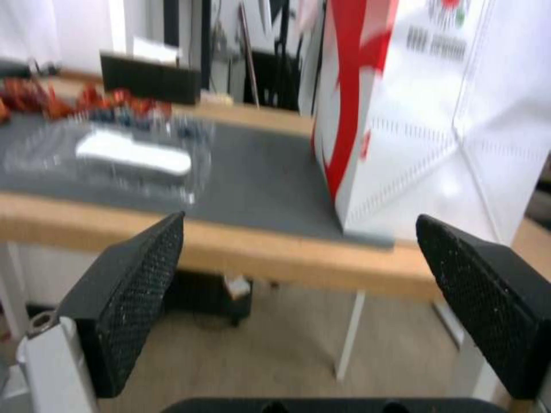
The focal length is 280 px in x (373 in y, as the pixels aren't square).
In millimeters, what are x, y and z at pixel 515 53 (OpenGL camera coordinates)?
(208, 102, -241)

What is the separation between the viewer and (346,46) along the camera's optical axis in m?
0.313

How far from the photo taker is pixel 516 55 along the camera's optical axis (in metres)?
0.241

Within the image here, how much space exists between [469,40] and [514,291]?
233 mm

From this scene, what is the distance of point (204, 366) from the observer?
1.113 metres

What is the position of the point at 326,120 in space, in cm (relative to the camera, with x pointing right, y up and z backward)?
(6.9, 9.0, -37.9)

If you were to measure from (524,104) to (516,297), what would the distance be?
25.7 centimetres

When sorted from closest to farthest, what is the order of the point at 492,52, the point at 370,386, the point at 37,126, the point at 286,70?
1. the point at 492,52
2. the point at 37,126
3. the point at 370,386
4. the point at 286,70

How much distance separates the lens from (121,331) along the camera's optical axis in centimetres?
7.6

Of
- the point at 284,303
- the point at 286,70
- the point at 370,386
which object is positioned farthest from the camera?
the point at 286,70

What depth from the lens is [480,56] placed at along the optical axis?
0.795 ft

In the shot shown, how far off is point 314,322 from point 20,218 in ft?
4.108

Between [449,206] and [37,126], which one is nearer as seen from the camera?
[449,206]

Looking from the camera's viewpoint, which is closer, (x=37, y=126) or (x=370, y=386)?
(x=37, y=126)

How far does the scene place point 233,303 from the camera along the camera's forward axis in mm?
1265

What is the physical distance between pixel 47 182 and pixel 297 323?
45.95 inches

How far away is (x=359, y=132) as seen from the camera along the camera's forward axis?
0.905 feet

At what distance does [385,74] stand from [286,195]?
0.528 feet

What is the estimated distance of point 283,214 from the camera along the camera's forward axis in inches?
12.58

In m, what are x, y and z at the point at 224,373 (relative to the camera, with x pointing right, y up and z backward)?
(-0.206, -0.492, -1.105)

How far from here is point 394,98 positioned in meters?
0.255

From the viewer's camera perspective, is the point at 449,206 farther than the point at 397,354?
No

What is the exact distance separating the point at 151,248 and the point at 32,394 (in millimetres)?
42
